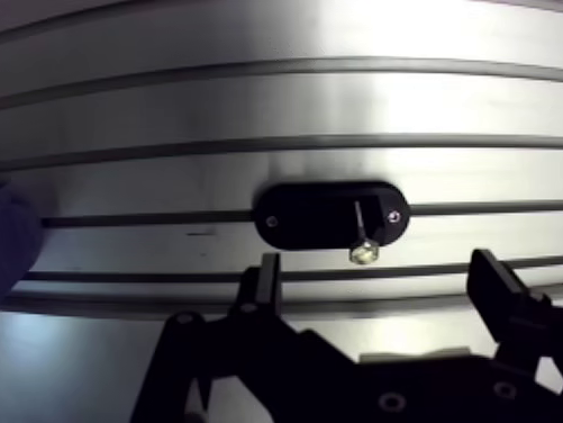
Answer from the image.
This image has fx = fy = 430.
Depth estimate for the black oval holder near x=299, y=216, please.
28.2 centimetres
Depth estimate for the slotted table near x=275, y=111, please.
26.9 centimetres
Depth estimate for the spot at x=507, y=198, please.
28.3 centimetres
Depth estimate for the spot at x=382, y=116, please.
26.6 centimetres
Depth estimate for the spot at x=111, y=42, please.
25.4 centimetres
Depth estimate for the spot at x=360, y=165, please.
28.1 centimetres
